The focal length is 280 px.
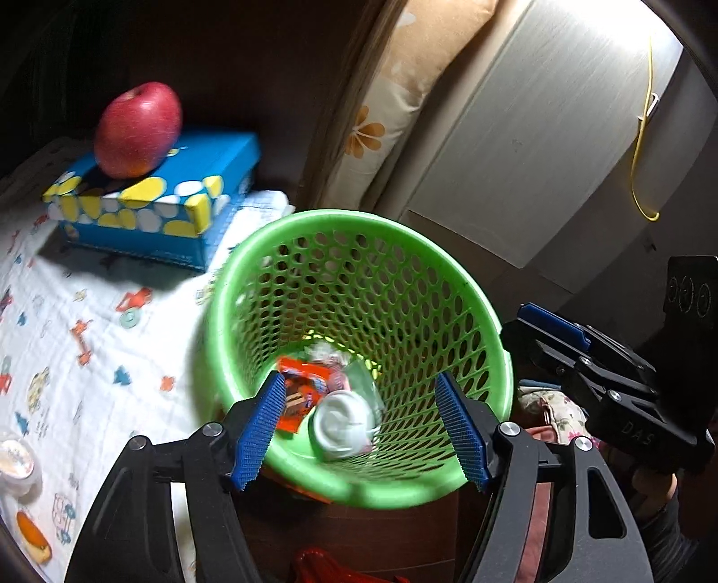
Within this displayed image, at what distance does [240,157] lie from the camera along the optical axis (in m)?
0.229

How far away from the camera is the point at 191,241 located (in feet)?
0.654

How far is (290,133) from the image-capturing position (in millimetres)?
266

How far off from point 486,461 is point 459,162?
0.554 metres

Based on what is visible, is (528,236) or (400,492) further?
(528,236)

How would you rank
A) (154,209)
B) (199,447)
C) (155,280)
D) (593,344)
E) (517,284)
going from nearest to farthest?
(199,447), (593,344), (154,209), (155,280), (517,284)

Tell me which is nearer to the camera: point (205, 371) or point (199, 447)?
point (199, 447)

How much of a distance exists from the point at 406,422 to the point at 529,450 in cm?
28.9

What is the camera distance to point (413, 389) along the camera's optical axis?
13.92 inches

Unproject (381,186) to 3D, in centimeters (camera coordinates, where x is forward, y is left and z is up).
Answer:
(79.6, -7.2, 36.5)

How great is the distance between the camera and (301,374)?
34.5 centimetres

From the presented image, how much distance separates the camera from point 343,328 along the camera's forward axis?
1.347ft

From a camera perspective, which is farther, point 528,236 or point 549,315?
point 528,236

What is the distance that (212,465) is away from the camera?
0.056m

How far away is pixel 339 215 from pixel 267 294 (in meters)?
0.109

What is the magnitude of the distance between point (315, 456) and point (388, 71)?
0.683m

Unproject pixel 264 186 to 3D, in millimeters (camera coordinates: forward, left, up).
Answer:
(321, 122, 154)

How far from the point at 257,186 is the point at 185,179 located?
0.494 ft

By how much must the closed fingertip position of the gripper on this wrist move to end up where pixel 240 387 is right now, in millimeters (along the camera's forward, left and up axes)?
(14, 68, -13)

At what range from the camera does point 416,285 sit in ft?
1.081

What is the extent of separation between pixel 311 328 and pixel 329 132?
0.883 feet

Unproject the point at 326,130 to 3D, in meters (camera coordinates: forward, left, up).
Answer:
(0.272, 0.037, 0.202)

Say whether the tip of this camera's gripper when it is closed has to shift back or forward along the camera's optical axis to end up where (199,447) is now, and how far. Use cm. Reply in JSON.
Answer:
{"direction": "back", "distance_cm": 6.9}

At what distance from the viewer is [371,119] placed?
0.496 m

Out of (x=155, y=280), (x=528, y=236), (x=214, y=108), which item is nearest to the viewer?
(x=155, y=280)

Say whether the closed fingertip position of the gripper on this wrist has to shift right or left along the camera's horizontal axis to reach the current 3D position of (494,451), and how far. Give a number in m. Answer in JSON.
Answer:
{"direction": "right", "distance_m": 0.042}

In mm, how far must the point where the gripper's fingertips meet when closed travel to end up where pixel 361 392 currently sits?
285
